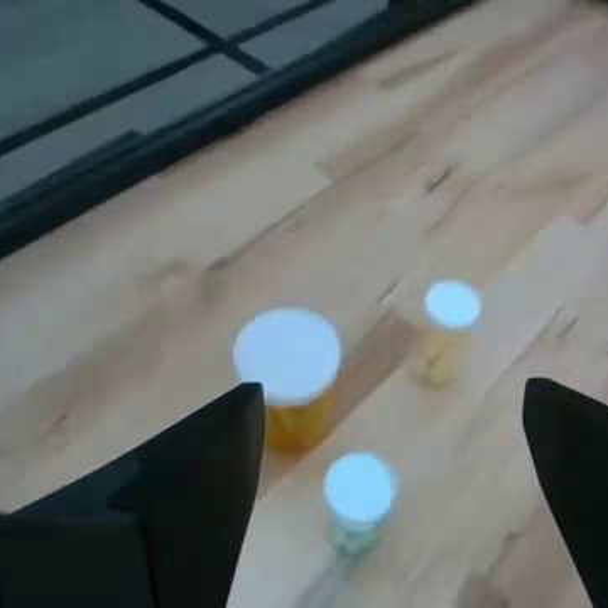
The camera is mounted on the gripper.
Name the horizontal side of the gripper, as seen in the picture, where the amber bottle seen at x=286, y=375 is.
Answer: Left.
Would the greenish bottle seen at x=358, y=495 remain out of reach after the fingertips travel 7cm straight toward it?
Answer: Yes.
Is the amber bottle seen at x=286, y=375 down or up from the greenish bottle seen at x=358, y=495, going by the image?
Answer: Up.
